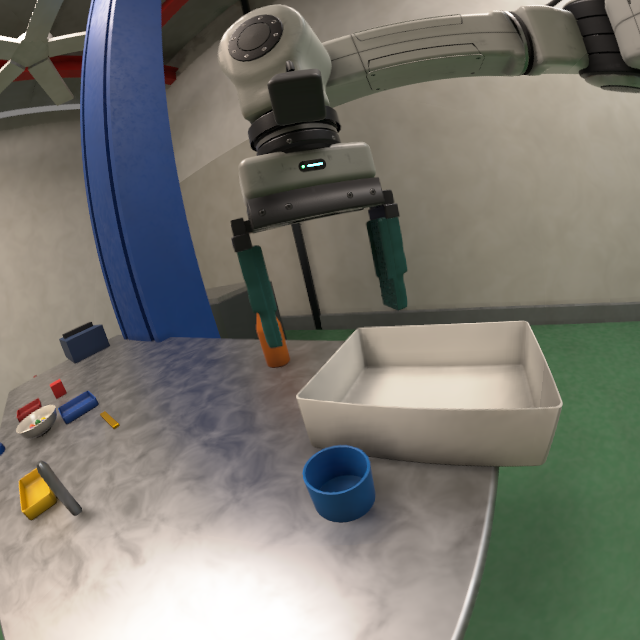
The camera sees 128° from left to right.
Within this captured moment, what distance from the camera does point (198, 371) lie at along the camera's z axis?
0.76 meters

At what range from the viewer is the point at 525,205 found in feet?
6.47

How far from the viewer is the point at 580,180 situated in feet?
5.19

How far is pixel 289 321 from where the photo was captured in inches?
147.61

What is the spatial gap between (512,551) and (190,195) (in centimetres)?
517.0

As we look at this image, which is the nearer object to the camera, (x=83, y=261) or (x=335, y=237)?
(x=335, y=237)

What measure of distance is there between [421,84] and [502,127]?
0.86 m

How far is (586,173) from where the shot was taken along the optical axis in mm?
1520

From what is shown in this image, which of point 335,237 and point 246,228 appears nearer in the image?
point 246,228

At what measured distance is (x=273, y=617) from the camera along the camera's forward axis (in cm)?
15.4

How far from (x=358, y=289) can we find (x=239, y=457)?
2878mm

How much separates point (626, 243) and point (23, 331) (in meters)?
7.33

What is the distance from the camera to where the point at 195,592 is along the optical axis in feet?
0.58

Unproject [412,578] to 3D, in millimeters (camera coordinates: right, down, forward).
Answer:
(82, 229, 172)

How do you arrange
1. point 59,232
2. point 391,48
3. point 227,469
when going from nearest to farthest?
point 391,48
point 227,469
point 59,232

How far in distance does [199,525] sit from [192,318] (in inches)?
47.95

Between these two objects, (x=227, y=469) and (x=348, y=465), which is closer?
(x=348, y=465)

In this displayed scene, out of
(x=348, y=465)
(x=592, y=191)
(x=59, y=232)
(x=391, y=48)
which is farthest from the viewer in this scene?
(x=59, y=232)

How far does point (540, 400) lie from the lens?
0.29m

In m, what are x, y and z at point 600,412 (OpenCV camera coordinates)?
(1.613, 0.532, 1.024)

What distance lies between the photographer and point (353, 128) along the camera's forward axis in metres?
2.48

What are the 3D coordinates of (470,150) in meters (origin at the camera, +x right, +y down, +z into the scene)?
(1.363, -1.535, 2.038)

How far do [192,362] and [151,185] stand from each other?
3.041ft
